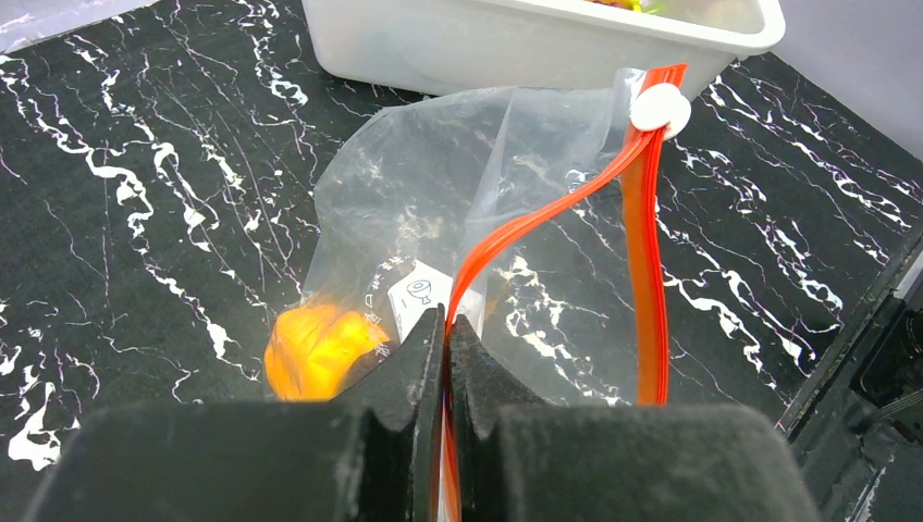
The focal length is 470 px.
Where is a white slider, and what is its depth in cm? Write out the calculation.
Location: (661, 108)
Endpoints: (641, 131), (680, 91)
Size in pixels = √((680 − 641)² + (131 − 91)²) = 56 px
Physical size ≈ 1.6 cm
Depth = focal length × physical size ÷ size in pixels = 470 × 1.6 ÷ 56 = 13.4 cm
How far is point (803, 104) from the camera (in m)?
0.57
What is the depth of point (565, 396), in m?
0.37
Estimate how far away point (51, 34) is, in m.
0.45
